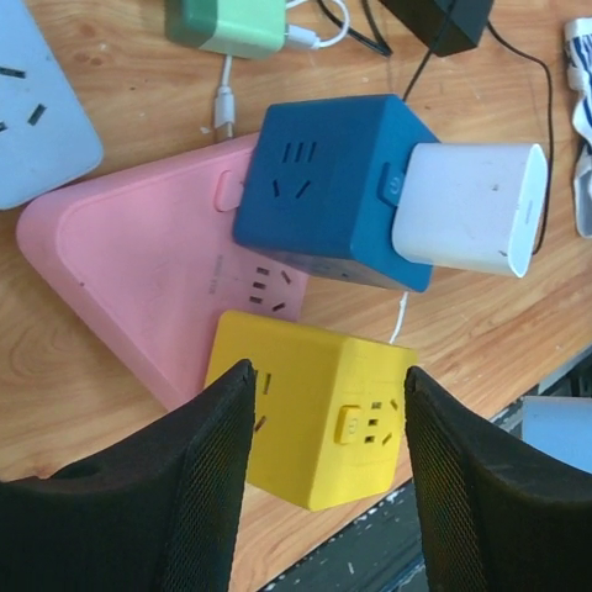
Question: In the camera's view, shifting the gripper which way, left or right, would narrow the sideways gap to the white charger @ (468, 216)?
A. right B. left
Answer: A

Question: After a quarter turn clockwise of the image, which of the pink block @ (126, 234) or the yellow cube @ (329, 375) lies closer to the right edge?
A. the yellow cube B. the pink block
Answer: B

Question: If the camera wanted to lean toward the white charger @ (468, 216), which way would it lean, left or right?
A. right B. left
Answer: A

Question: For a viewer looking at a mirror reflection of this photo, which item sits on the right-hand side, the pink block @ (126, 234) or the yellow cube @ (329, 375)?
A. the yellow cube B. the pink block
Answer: B

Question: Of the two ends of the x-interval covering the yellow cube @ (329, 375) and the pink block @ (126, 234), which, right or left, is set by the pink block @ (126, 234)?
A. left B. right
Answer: A

